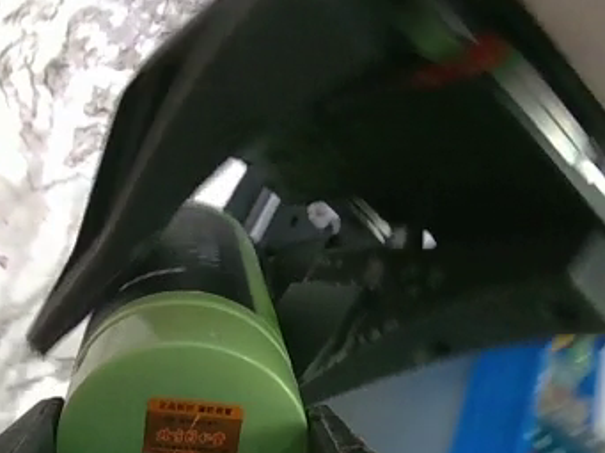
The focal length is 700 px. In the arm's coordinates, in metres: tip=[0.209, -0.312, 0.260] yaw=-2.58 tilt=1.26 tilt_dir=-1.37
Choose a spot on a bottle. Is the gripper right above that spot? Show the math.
Bottle: pixel (181, 427)
Where the gripper would land: (186, 415)
Gap right in the picture ~ -0.013 m
Gap up in the picture ~ -0.004 m
Picture right, in the arm's axes = (cos(yaw), sin(yaw)) = (cos(-2.58), sin(-2.58)) = (-0.846, -0.533)
Picture up, in the arm's axes = (-sin(yaw), cos(yaw)) = (0.533, -0.846)
Move = gap right * picture right + gap up * picture up = -0.013 * (-0.846, -0.533) + (-0.004) * (0.533, -0.846) = (0.009, 0.010) m
Target = tip + move = (0.209, -0.312) + (0.009, 0.010) = (0.218, -0.302) m
Distance to move = sqrt(0.009**2 + 0.010**2) = 0.013 m
Lined up (within 0.02 m)? 0.013 < 0.02, so yes
